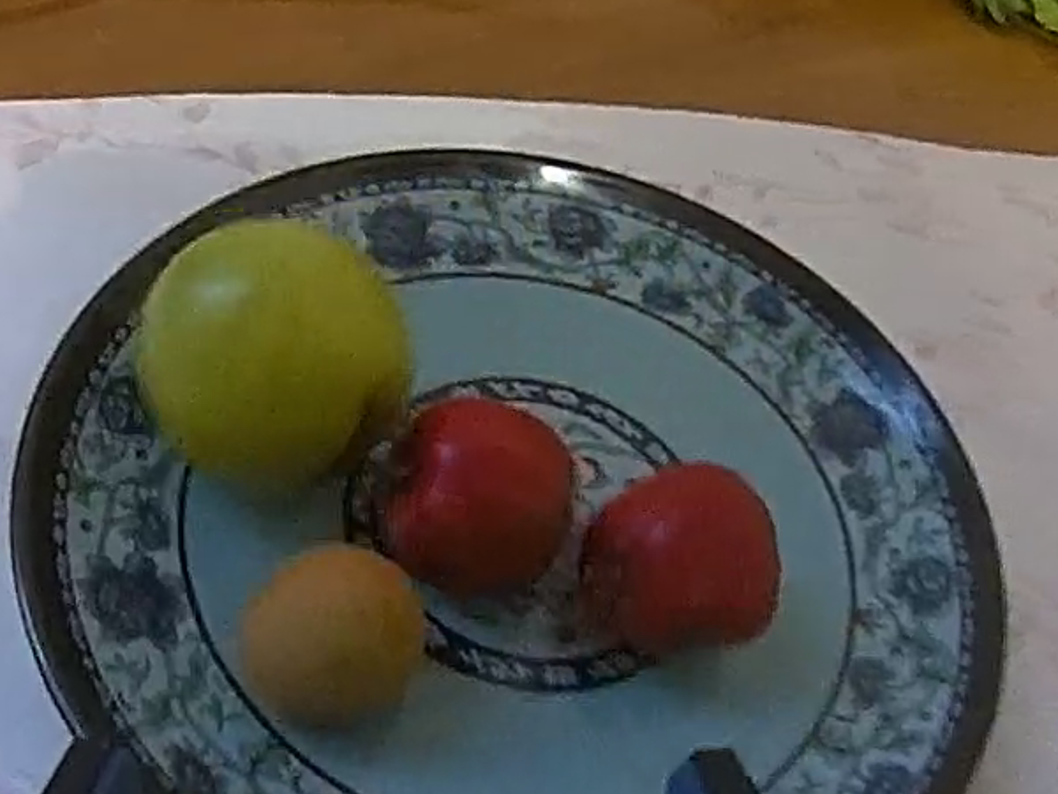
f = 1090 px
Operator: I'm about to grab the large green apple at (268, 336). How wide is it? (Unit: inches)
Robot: around 1.7 in
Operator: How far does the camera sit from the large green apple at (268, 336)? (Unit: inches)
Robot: around 6.4 in
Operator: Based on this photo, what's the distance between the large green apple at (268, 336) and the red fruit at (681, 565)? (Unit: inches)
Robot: around 2.8 in
